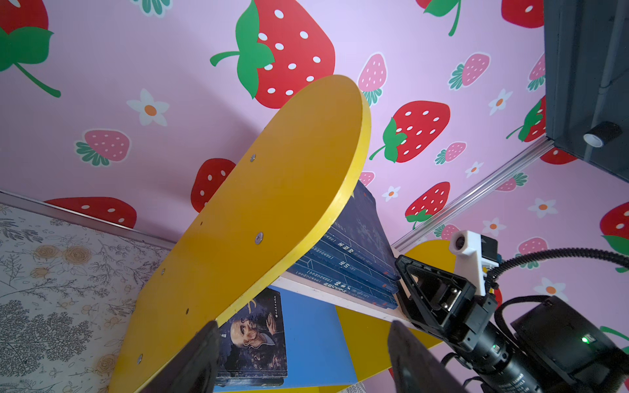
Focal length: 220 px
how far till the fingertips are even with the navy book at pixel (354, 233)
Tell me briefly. Around 0.146 meters to go.
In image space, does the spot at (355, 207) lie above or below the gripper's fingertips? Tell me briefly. The spot at (355, 207) appears above the gripper's fingertips in the image.
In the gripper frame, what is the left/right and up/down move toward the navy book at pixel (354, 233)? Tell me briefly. Go 0.058 meters to the right and 0.049 meters down.
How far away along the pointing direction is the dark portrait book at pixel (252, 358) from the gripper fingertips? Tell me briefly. Around 0.158 meters to go.
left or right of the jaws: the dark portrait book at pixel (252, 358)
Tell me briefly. My answer: left.
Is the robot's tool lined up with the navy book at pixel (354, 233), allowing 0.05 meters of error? No.
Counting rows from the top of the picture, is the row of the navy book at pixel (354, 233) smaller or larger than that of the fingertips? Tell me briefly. The row number is smaller for the navy book at pixel (354, 233).
